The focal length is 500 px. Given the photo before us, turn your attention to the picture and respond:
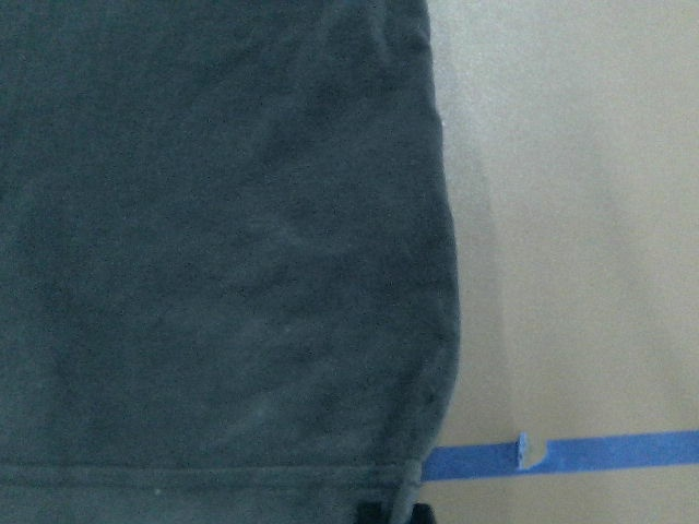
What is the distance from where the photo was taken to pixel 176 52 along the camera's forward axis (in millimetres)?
196

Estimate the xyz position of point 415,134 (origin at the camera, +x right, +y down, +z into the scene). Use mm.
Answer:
(24, -46, 185)

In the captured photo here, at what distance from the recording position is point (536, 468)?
0.525 feet

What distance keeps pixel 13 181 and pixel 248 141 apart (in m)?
0.088

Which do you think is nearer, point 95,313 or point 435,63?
point 95,313

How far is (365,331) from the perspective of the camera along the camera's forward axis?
0.168 m

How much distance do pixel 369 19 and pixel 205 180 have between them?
0.293 feet

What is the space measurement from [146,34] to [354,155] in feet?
0.316

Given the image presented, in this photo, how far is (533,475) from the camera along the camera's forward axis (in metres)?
0.159

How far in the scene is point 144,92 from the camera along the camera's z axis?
7.63 inches

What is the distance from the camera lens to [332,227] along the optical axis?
17.8cm

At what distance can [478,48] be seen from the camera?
19.8 cm

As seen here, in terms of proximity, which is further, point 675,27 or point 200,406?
point 675,27

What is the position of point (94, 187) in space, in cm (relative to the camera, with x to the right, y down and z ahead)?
(-9.4, -2.7, 18.5)

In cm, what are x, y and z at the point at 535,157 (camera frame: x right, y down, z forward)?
(6.8, -3.8, 18.6)

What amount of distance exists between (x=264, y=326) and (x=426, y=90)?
0.105 metres

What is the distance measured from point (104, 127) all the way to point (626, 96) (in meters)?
0.199

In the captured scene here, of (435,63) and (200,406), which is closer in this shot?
(200,406)

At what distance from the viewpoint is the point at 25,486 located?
0.531 ft

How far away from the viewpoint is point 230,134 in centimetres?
18.9

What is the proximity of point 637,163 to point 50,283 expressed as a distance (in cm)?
21.5
